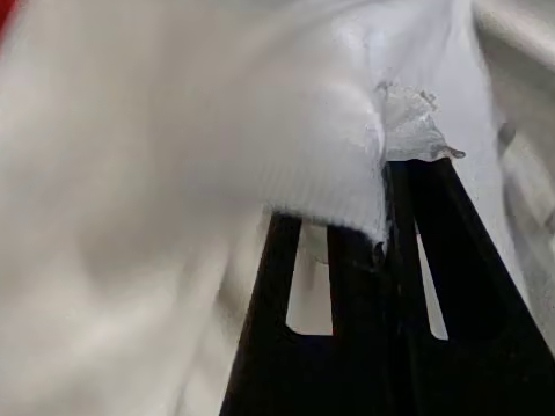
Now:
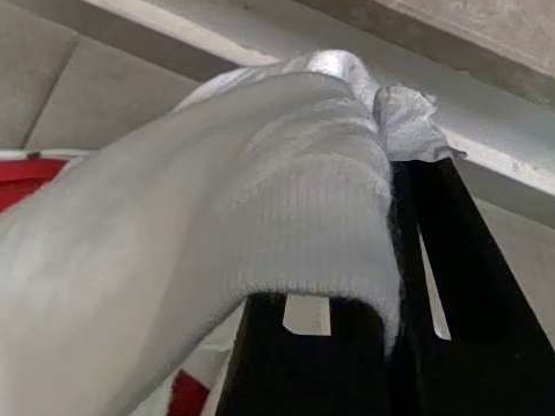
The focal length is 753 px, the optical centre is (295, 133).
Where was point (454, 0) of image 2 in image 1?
out of view
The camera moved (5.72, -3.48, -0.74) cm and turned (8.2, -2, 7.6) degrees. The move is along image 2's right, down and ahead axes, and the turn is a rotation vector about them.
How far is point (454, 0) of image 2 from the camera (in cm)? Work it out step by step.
Match in image 1: out of view, so can't triangulate
Depth ≈ 42.1 cm
